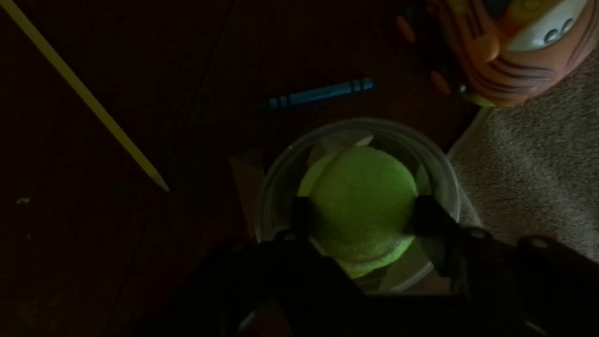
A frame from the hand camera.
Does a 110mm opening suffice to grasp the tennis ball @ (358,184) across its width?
Yes.
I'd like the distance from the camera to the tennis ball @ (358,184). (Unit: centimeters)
Approximately 15.3cm.
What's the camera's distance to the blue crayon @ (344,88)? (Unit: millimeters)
Approximately 241mm.
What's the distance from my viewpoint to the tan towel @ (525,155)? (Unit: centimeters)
Approximately 25.8cm.
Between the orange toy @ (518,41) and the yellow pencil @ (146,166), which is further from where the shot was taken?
The yellow pencil.
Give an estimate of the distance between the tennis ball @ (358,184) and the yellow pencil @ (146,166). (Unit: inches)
Approximately 7.1in.
